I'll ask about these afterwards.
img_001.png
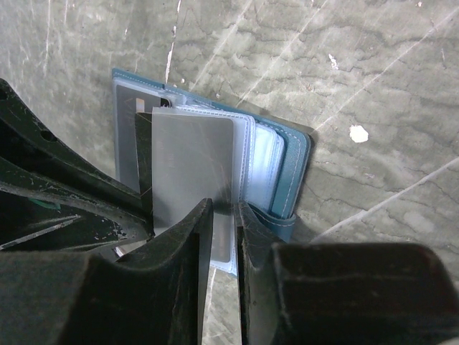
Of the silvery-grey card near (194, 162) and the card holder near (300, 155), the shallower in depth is the card holder.
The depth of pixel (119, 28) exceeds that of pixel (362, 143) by 3.3 inches.
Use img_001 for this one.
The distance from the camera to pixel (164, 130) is 5.8 inches.
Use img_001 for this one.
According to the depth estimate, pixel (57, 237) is 6.4 inches from the camera.
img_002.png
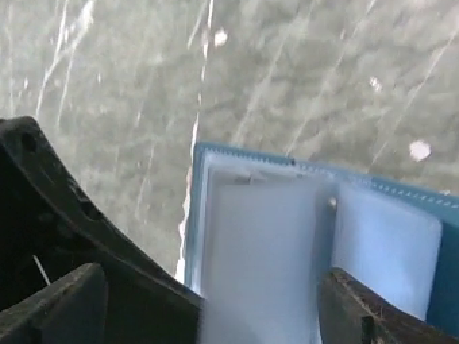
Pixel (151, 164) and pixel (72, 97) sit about 3.7 inches from each other.
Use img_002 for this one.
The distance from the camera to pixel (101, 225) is 7.6 inches.
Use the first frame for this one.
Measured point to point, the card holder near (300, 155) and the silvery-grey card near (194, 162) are 2.2 inches apart.
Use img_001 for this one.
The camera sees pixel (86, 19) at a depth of 8.6 inches.
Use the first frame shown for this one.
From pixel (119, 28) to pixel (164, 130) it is 3.9 inches.
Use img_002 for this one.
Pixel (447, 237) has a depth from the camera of 7.1 inches.
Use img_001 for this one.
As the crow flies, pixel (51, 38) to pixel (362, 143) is 11.8 inches.
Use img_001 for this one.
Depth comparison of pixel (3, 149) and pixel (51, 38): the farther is pixel (51, 38).
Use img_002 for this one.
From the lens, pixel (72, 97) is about 13.9 inches away.
